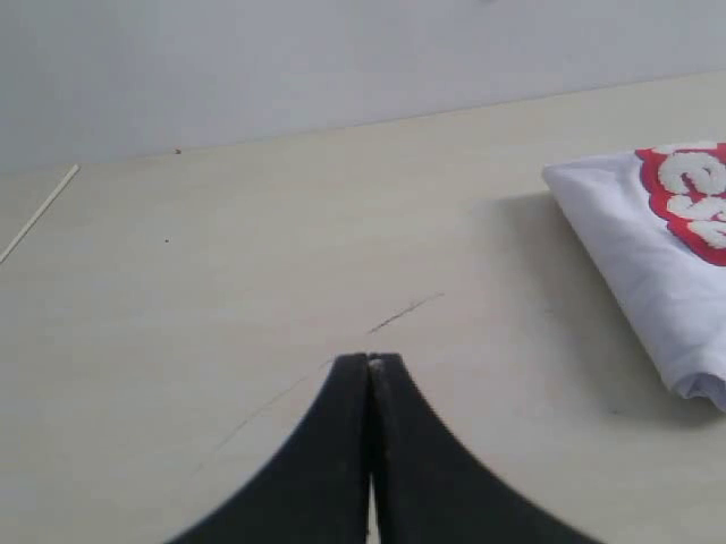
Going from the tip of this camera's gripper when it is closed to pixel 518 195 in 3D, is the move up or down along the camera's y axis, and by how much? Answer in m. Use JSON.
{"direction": "up", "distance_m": 0.077}

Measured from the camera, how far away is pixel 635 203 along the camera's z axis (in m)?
0.398

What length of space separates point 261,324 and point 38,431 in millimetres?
152

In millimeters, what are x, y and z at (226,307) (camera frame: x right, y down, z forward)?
(-103, 47, 427)

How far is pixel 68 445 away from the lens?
34.1cm

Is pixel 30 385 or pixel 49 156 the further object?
pixel 49 156

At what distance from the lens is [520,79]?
665 mm

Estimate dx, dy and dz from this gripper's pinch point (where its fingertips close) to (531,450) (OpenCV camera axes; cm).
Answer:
(8.7, 7.4, 17.2)

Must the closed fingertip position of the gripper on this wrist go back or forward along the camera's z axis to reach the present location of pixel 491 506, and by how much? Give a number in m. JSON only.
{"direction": "back", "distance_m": 0.055}

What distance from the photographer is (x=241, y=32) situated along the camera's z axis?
604 millimetres

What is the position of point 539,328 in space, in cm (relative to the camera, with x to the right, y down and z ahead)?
(11.5, 5.2, 36.1)

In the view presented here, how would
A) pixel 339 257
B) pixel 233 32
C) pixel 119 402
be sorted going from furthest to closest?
pixel 233 32
pixel 339 257
pixel 119 402

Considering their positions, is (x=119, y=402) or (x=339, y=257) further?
(x=339, y=257)

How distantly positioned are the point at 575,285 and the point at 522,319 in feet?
0.167

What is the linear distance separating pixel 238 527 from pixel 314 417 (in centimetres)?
2.9

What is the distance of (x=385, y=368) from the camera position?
10.8cm

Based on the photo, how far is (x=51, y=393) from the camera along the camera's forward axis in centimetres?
37.9

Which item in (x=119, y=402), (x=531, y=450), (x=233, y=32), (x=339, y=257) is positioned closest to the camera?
(x=531, y=450)

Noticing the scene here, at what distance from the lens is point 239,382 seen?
361 millimetres

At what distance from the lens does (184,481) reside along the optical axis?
1.012ft

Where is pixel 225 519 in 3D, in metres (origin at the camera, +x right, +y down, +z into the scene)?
(-0.015, 0.031, 0.063)

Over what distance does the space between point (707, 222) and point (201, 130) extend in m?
0.533

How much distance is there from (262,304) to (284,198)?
0.162 m

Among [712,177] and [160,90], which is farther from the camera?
[160,90]

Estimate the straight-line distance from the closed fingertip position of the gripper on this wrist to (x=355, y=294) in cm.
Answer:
29.8

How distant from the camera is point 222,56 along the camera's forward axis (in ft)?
2.026

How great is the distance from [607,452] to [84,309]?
38.9 cm
